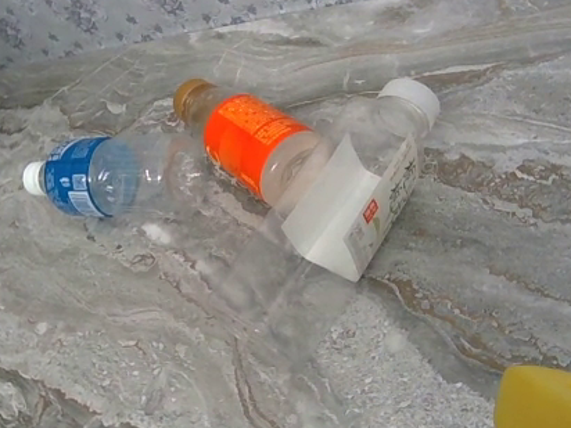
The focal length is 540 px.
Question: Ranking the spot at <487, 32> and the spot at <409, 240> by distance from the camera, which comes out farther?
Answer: That would be the spot at <487, 32>.

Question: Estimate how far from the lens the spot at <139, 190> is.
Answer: The spot at <139, 190> sits about 38.0 cm away.

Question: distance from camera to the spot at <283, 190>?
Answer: The depth is 35.6 cm.

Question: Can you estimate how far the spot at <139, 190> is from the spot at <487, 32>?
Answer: ~29.6 cm

